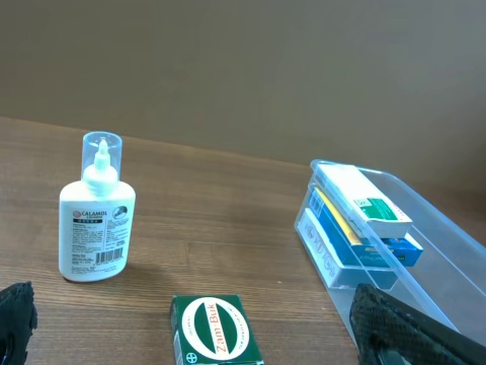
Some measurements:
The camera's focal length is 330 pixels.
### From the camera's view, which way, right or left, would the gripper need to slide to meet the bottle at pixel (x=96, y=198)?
left

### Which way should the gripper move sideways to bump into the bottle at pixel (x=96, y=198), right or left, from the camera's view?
left

